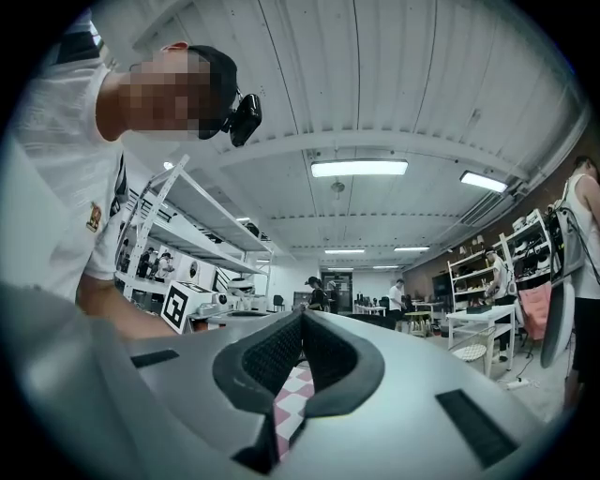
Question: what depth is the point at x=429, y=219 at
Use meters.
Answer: 2.823 meters

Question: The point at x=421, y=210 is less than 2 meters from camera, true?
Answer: nope

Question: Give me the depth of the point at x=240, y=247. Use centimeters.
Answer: 252.4 centimeters

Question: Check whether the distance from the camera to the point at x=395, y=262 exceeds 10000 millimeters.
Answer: nope

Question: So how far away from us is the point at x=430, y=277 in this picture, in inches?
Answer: 176.7 inches

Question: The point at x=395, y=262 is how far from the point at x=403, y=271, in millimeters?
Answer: 898 millimeters

